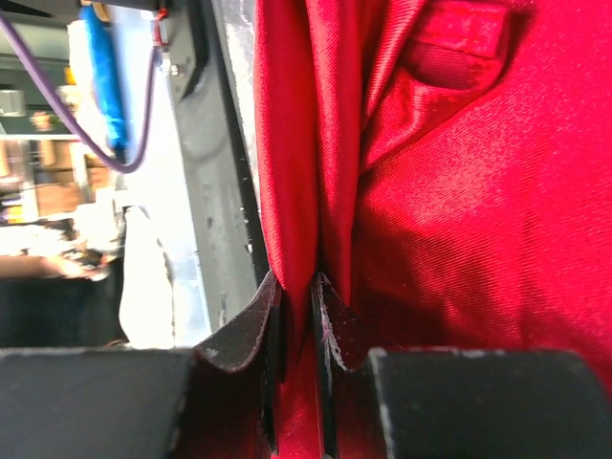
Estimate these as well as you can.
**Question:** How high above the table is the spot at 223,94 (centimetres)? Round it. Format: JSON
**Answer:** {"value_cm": 0}

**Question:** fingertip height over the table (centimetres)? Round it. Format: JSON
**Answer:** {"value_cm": 2}

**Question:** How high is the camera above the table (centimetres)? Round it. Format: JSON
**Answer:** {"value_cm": 10}

